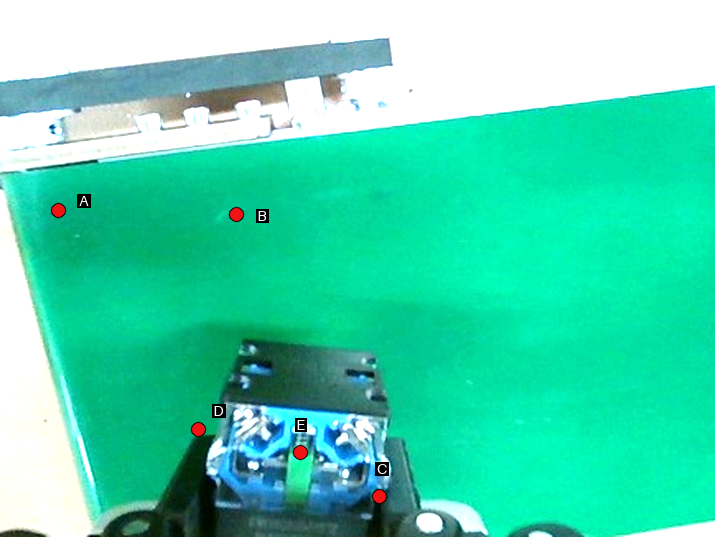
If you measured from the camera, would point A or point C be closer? point C
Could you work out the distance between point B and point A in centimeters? roughly 5.1 cm
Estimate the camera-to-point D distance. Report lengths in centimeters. roughly 20.2 cm
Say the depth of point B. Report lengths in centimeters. roughly 18.2 cm
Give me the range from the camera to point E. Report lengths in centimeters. roughly 13.4 cm
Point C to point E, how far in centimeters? roughly 1.9 cm
